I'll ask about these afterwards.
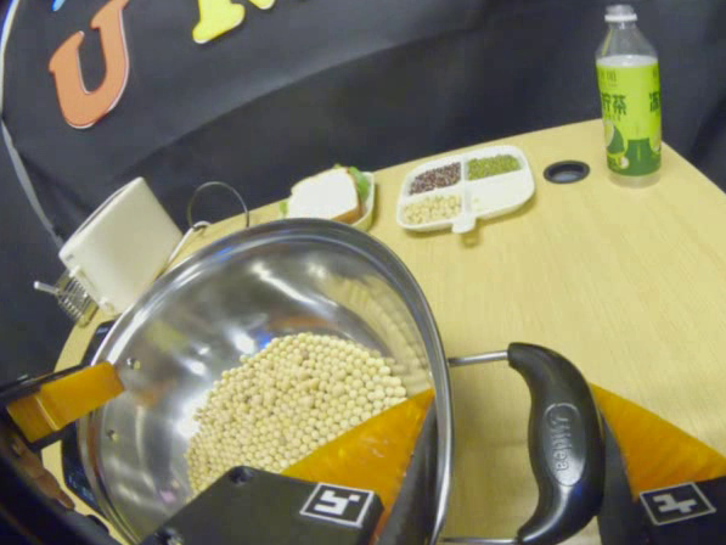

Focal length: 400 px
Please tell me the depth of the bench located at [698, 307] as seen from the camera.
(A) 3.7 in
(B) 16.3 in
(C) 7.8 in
(C)
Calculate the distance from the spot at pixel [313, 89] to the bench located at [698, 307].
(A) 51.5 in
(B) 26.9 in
(B)
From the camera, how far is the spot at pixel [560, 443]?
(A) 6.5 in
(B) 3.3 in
(B)
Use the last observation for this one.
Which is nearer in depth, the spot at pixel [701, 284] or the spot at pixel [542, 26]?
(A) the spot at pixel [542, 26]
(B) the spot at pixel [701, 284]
(B)
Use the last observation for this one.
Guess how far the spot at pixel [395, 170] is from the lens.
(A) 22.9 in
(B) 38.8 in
(A)
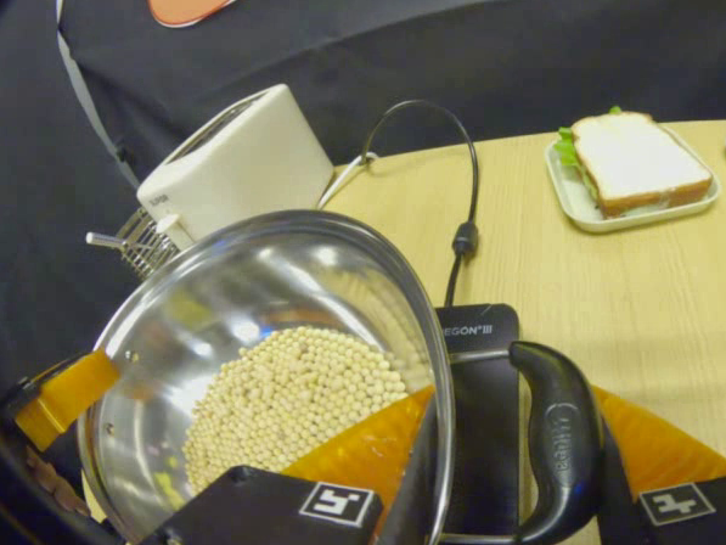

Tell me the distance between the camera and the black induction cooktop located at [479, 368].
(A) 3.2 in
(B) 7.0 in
(B)
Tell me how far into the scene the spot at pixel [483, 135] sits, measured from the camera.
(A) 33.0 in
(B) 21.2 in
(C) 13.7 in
(B)
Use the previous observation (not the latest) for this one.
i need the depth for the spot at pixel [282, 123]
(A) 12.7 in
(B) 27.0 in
(B)
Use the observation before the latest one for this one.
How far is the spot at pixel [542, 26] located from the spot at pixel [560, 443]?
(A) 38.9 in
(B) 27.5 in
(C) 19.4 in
(B)
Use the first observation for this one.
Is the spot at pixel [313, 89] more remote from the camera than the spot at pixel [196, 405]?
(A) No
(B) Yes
(B)
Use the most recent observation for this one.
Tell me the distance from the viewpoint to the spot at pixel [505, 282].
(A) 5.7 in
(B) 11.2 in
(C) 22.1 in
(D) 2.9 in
(B)
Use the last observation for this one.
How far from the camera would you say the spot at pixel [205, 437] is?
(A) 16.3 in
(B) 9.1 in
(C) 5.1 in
(B)
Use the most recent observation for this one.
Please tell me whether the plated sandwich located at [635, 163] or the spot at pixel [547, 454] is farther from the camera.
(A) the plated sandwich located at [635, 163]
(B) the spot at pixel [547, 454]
(A)
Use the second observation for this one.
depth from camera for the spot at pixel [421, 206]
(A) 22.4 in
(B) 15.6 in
(B)
